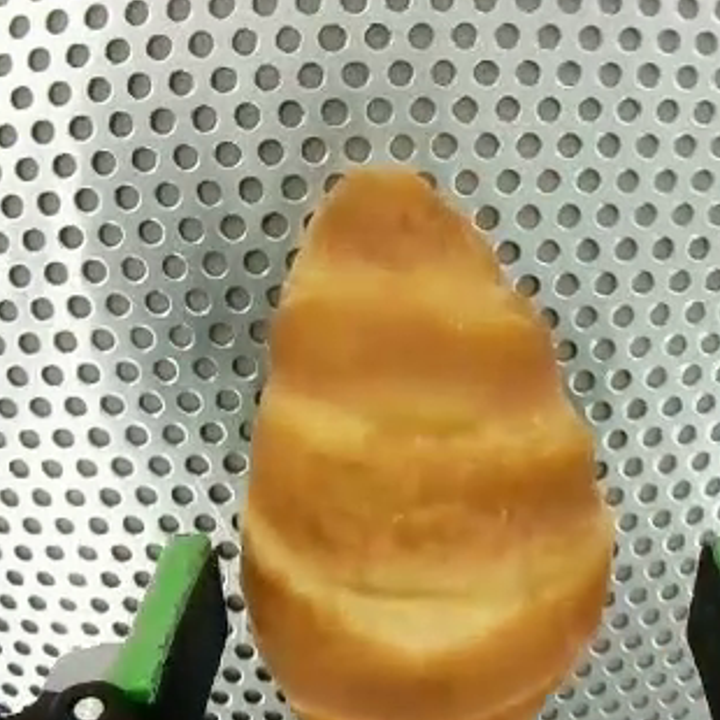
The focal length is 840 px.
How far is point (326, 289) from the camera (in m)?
0.132
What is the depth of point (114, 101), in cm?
14.6
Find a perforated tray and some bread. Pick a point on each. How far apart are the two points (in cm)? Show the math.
Perforated tray: at (47, 66), depth ≈ 14.3 cm
Bread: at (430, 526), depth ≈ 12.7 cm
Difference across the image ≈ 10.9 cm
Depth difference = 14.3 - 12.7 = 1.6 cm
Distance = sqrt(difference across the image^2 + depth difference^2) = sqrt(10.9^2 + 1.6^2) = 11.0 cm
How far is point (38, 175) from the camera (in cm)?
14.8
